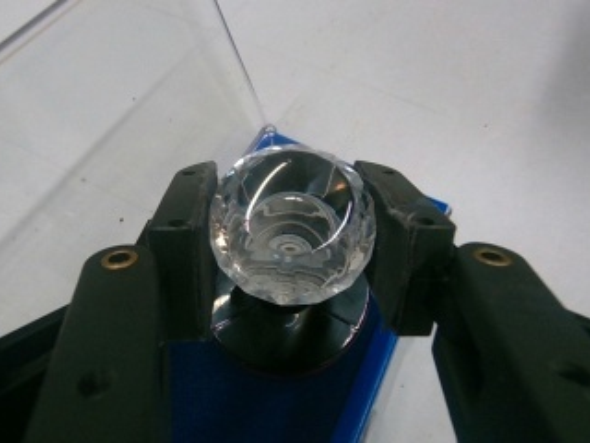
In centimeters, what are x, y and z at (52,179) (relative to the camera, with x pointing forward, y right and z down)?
(17.6, -11.2, -1.9)

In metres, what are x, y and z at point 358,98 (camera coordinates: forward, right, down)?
(0.214, 0.033, -0.065)

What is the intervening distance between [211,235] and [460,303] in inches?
2.00

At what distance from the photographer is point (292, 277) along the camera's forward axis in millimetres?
87

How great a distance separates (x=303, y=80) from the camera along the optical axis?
21.8cm

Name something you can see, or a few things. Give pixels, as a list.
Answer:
- clear faceted knob [292, 229]

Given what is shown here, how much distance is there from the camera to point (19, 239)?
0.525ft

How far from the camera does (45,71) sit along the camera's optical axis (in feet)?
0.69

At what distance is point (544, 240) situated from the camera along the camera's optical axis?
0.18 metres

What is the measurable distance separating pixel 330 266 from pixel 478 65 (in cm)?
19.8

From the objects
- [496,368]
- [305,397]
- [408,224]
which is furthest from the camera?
[305,397]

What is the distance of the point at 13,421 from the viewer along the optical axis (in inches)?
2.25

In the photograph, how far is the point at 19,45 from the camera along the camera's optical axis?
218 mm

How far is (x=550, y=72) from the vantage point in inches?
9.17

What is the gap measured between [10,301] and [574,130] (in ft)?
0.89

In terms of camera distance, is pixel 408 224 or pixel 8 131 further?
pixel 8 131

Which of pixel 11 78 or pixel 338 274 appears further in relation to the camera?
pixel 11 78

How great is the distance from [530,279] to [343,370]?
0.08 meters
